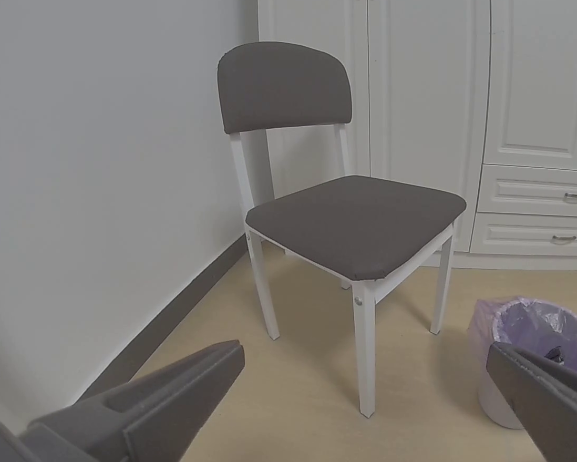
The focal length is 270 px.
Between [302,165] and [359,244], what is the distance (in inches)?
26.17

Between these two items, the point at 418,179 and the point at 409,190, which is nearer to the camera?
the point at 409,190

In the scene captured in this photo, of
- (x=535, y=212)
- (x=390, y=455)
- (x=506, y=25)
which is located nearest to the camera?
(x=390, y=455)

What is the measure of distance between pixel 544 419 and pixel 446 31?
972mm

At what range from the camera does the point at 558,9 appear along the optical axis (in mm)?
401

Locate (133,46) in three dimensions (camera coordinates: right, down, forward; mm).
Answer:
(-489, -520, 677)

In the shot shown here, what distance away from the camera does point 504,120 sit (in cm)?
65.2

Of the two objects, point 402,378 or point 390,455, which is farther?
point 402,378

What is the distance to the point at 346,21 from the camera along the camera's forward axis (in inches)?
28.61

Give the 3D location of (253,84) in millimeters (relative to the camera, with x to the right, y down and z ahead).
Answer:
(-89, -313, 553)

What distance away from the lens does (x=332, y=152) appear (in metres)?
0.949

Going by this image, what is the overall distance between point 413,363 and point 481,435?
26.0 cm

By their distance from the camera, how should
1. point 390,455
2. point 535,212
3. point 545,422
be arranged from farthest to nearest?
point 535,212 → point 390,455 → point 545,422

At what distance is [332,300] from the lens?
0.947 m

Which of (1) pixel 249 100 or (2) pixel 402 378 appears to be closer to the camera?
(1) pixel 249 100

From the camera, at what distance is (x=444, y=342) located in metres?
0.677

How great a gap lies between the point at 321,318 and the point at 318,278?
0.224m

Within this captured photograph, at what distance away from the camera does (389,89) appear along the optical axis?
775 millimetres

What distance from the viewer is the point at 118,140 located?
0.713 meters

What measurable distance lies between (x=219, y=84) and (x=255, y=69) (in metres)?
0.087

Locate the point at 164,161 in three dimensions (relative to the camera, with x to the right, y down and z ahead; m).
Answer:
(-0.417, -0.219, 0.877)

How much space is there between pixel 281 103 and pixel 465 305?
2.796 feet

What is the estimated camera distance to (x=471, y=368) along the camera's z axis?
1.885ft
